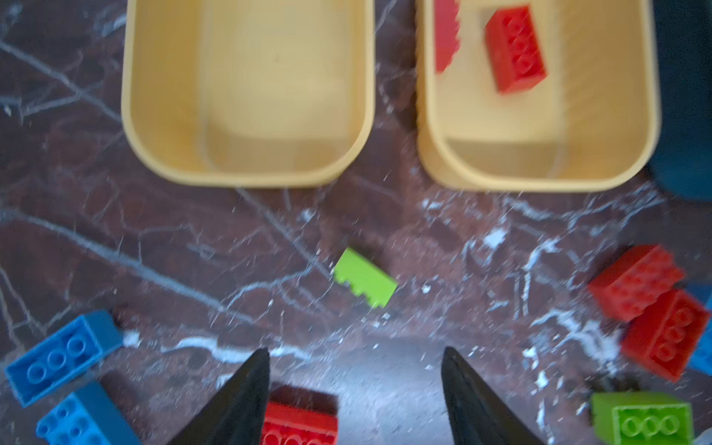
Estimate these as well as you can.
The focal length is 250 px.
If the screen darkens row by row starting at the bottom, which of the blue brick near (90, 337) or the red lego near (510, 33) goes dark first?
the blue brick

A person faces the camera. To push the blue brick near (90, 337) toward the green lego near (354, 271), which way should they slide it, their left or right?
left

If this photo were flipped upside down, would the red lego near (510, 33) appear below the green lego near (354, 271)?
yes

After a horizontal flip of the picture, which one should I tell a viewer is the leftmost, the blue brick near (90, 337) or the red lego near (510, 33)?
the red lego

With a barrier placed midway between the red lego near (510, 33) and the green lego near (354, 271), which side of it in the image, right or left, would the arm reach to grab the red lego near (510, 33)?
right

